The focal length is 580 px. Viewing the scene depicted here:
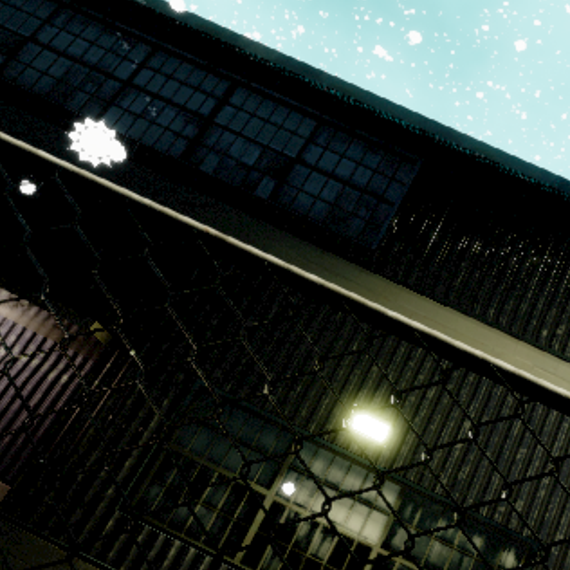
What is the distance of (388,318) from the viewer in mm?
1022

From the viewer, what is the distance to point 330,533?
18.7ft

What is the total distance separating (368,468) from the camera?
5.94m

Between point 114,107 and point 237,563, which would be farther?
point 114,107

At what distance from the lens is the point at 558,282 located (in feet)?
21.3

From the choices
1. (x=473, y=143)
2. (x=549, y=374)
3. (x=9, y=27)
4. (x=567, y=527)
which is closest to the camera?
(x=567, y=527)

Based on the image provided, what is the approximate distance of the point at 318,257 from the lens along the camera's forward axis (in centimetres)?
688

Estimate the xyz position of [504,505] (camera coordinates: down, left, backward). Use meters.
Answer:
(2.29, -2.26, -5.49)

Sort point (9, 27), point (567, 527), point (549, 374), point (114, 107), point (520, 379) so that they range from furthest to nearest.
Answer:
point (9, 27) > point (114, 107) > point (549, 374) > point (567, 527) > point (520, 379)

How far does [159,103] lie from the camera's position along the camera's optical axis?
8.15 meters

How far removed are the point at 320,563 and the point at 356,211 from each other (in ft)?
13.4

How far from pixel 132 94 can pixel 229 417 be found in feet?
14.7

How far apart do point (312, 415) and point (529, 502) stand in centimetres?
246

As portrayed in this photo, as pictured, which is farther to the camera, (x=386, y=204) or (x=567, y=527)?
(x=386, y=204)

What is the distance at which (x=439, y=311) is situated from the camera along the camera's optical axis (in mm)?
6464

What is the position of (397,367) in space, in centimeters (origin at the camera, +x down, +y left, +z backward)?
(91, -126, -623)

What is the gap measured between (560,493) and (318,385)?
2827mm

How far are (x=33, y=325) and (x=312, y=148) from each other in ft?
14.1

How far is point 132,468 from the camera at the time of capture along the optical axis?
605cm

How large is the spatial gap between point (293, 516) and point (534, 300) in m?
3.66

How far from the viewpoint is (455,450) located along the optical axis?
19.0 ft

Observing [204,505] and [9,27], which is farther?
[9,27]

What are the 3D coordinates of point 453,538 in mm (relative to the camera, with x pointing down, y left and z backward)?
(2626, -1732, -5543)
